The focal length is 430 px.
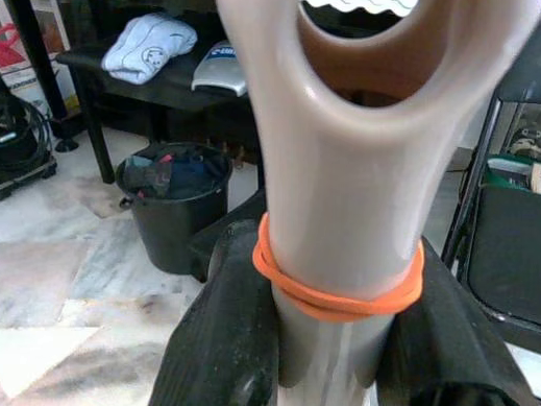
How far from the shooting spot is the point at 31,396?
0.873m

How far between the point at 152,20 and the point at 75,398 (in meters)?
0.907

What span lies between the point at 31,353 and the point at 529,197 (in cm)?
106.8

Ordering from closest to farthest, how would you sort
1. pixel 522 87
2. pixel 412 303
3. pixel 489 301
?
pixel 412 303, pixel 489 301, pixel 522 87

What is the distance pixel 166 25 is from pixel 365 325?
1.190 metres

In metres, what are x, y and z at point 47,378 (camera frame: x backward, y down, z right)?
(-0.902, 0.367, -0.466)

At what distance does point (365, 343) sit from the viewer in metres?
0.069

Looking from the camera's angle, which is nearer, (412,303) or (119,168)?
(412,303)

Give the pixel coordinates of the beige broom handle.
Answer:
(340,224)

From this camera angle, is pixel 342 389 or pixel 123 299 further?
pixel 123 299

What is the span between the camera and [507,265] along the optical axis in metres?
0.589

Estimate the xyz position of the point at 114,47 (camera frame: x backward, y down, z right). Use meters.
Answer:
(-1.105, -0.393, -0.395)

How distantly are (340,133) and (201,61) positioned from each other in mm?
1039

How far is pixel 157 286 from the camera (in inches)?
43.19

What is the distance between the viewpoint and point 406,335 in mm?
64

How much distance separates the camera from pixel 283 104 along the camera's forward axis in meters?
0.072

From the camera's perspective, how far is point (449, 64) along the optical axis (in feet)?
0.222

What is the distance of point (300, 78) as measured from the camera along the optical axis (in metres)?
0.069
